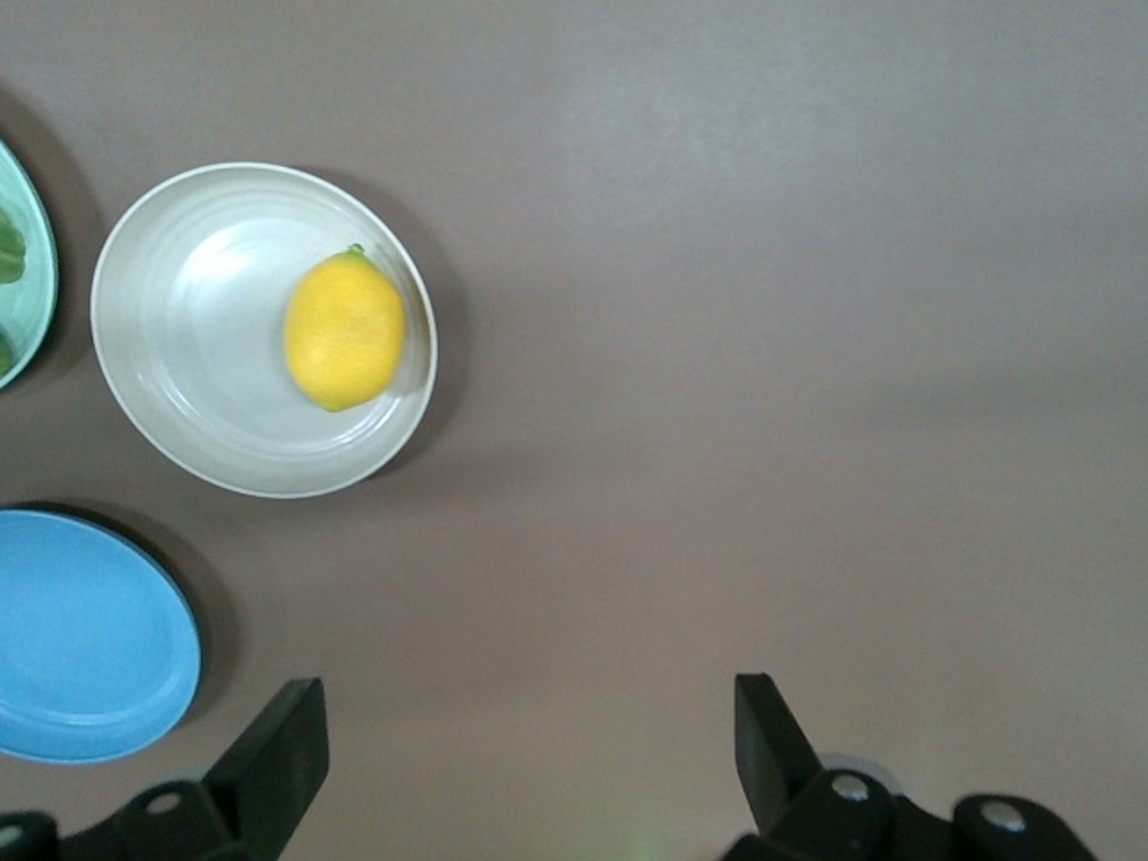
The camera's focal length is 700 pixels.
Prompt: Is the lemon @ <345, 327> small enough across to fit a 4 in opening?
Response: yes

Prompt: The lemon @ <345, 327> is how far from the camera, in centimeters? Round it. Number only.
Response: 37

